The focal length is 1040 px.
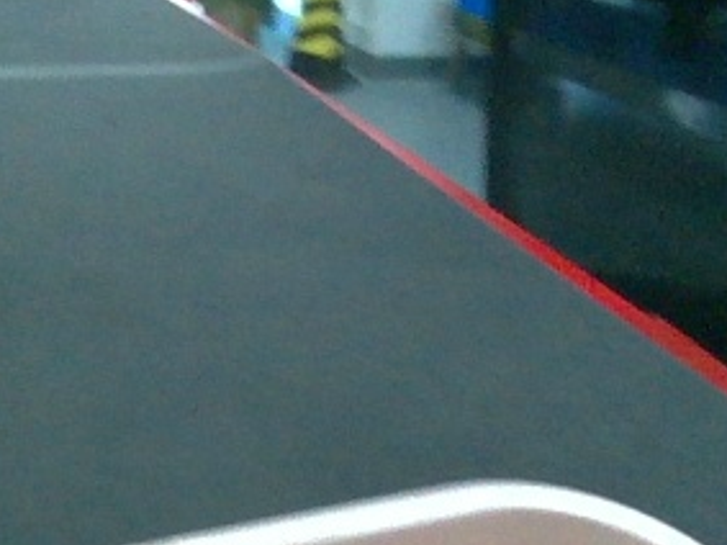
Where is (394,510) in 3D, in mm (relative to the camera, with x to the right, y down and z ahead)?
(9, 66, 285)

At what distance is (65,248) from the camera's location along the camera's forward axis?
803mm

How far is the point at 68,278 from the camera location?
0.752 m

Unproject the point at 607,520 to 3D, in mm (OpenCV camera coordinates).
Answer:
(71, 72, 300)

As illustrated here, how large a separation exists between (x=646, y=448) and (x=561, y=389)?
0.077 m

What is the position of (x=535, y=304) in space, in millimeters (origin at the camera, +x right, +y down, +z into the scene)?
(132, 26, 814)

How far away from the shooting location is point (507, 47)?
52.13 inches

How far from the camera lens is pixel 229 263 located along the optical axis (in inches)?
31.89

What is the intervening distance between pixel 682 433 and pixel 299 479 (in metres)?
0.260

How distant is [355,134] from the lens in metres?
1.125

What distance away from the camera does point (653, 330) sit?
0.794m

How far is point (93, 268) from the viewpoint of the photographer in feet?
2.544

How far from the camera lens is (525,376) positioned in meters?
0.706

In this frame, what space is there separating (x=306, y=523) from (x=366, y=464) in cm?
31.3

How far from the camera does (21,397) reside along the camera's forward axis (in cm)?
60.1
